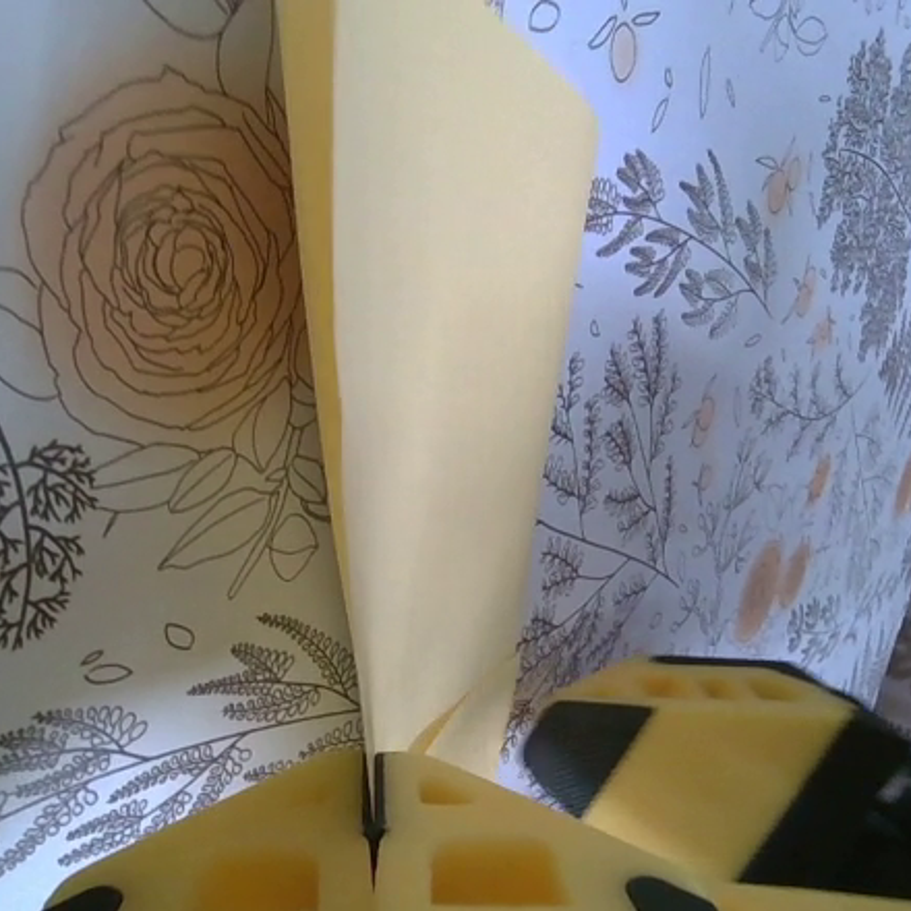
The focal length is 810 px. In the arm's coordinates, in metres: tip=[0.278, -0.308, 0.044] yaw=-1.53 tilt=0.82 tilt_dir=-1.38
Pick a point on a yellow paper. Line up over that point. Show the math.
Yellow paper: pixel (439, 143)
Going straight down, the gripper lands at: (219, 698)
Error right in the image ≈ 0.038 m
Error up in the image ≈ 0.073 m
Image right, in the arm's axes = (cos(yaw), sin(yaw)) = (cos(-1.53), sin(-1.53)) = (0.041, -0.999)
Image up, in the arm's axes = (-sin(yaw), cos(yaw)) = (0.999, 0.041)
Move = error right × image right + error up × image up = 0.038 × (0.041, -0.999) + 0.073 × (0.999, 0.041) = (0.074, -0.035) m
New position = tip + move = (0.278, -0.308) + (0.074, -0.035) = (0.352, -0.343) m
Distance to move = √(0.074² + (-0.035)²) = 0.082 m
Lined up before the move (within 0.02 m)? 0.082 ≥ 0.02, so no
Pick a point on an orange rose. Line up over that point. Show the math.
Orange rose: pixel (158, 216)
Going straight down, the gripper lands at: (219, 698)
Error right in the image ≈ -0.003 m
Error up in the image ≈ 0.063 m
Image right, in the arm's axes = (cos(yaw), sin(yaw)) = (cos(-1.53), sin(-1.53)) = (0.041, -0.999)
Image up, in the arm's axes = (-sin(yaw), cos(yaw)) = (0.999, 0.041)
Move = error right × image right + error up × image up = -0.003 × (0.041, -0.999) + 0.063 × (0.999, 0.041) = (0.063, 0.006) m
New position = tip + move = (0.278, -0.308) + (0.063, 0.006) = (0.341, -0.302) m
Distance to move = √(0.063² + 0.006²) = 0.063 m
Lined up before the move (within 0.02 m)? 0.063 ≥ 0.02, so no
